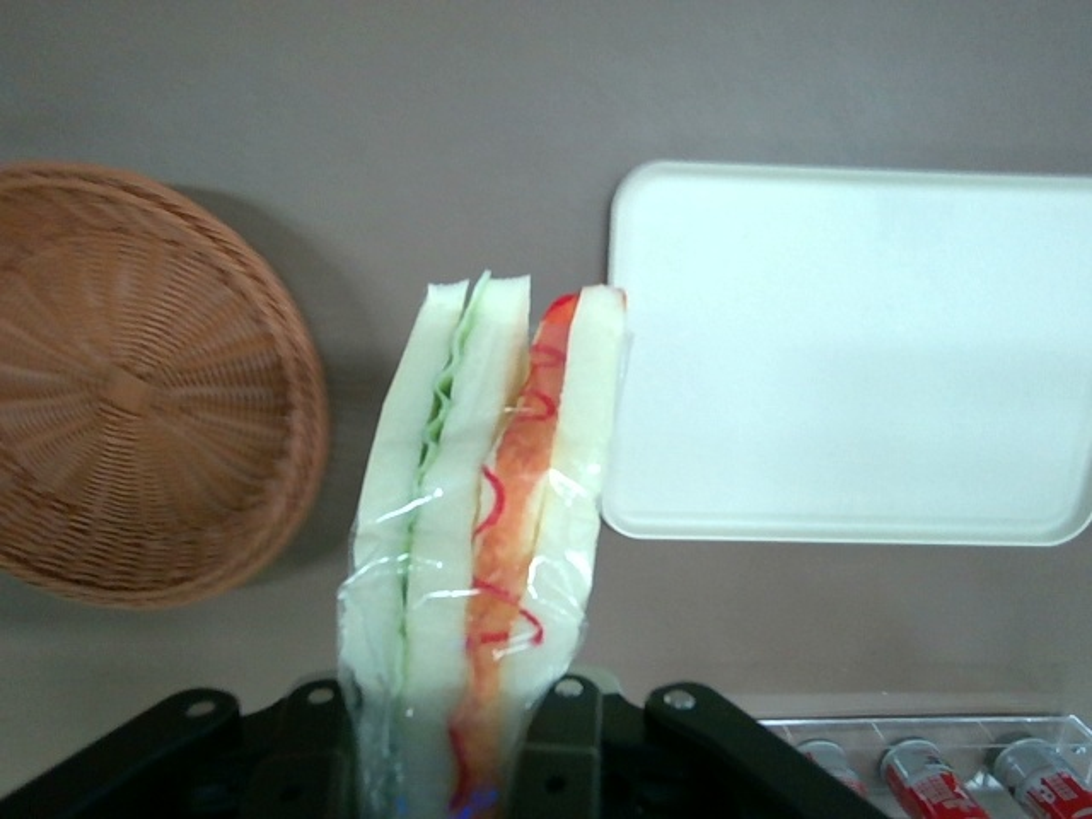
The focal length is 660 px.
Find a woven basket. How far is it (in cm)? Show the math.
Position in the image: (164, 434)
Opposite edges: (163, 188), (163, 606)
Span in pixels = 606 − 188 = 418 px
True span ≈ 28.0 cm
Depth = focal length × true span / span in pixels = 660 × 28.0 / 418 = 44.2 cm
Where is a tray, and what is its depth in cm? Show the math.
Position in the image: (859, 367)
Opposite edges: (847, 541), (855, 170)
Span in pixels = √((855 − 847)² + (541 − 170)²) = 371 px
True span ≈ 27.2 cm
Depth = focal length × true span / span in pixels = 660 × 27.2 / 371 = 48.4 cm
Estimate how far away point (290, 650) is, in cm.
53.5
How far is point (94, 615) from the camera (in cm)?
52.5
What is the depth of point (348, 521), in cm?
50.4
